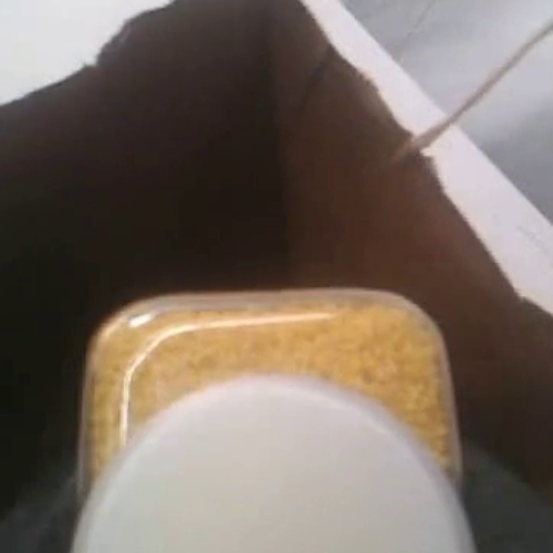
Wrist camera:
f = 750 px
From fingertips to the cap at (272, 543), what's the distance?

Roughly 4.9 centimeters.

